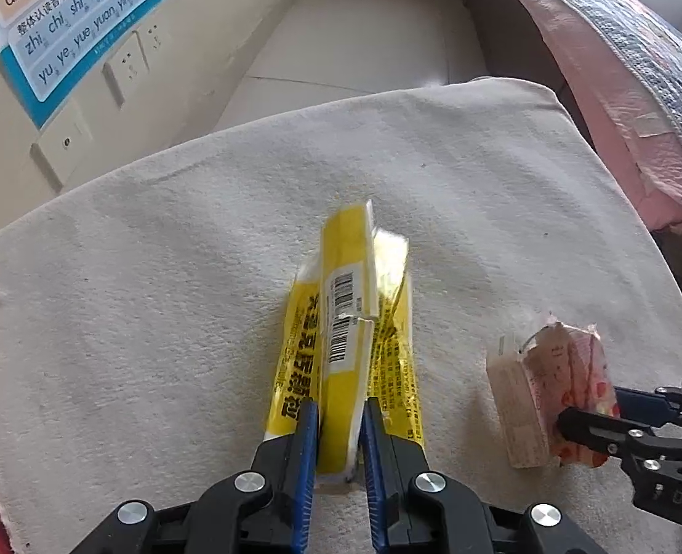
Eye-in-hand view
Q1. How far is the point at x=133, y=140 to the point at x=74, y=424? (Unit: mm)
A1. 538 millimeters.

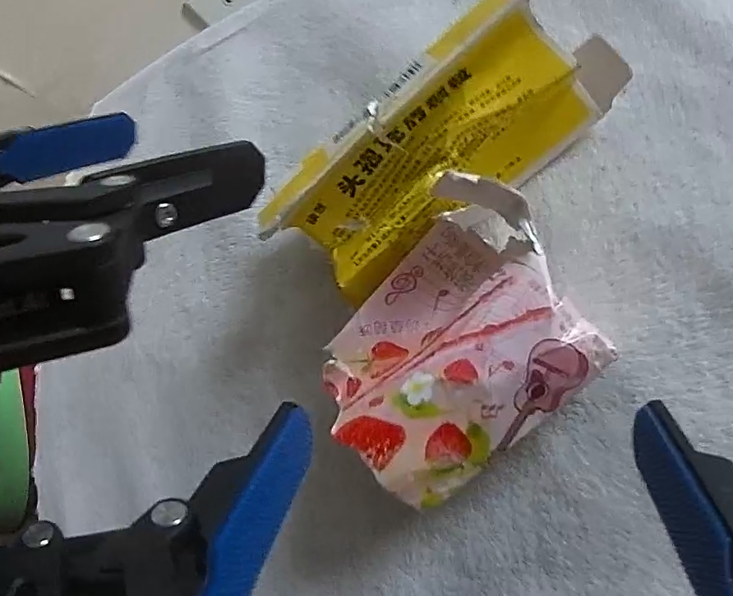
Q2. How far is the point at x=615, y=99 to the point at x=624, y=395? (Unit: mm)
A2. 107 millimeters.

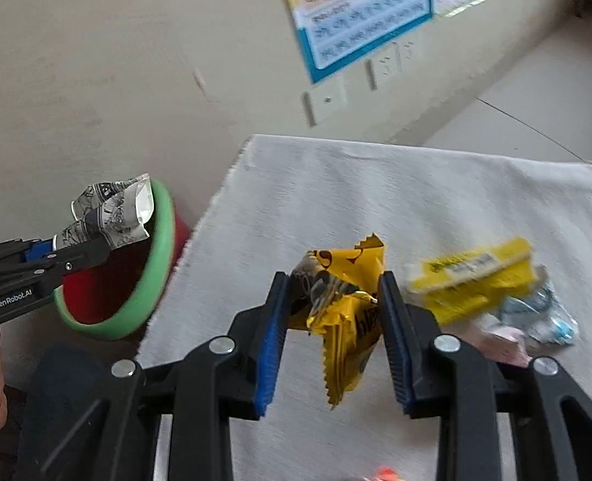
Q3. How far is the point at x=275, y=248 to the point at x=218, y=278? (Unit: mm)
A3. 73 millimeters.

